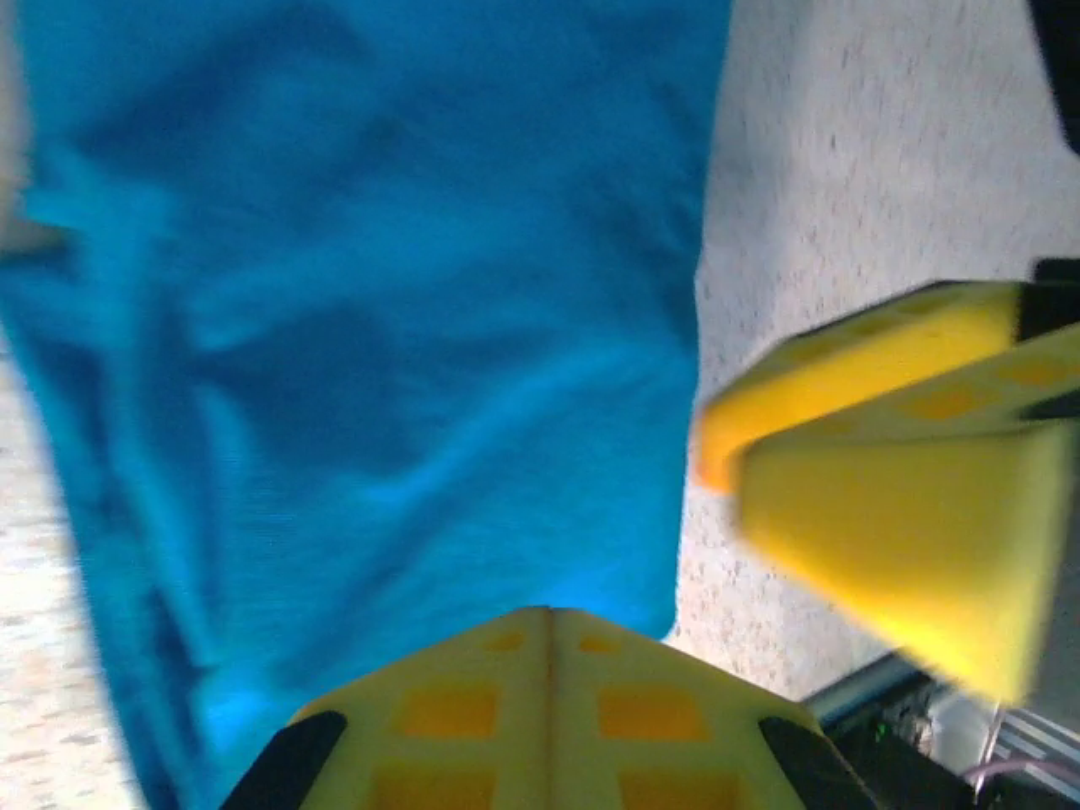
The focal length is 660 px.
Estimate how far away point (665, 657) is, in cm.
7.4
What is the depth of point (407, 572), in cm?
14.5
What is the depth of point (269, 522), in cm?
13.1
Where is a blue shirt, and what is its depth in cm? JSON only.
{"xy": [356, 323], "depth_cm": 13.5}
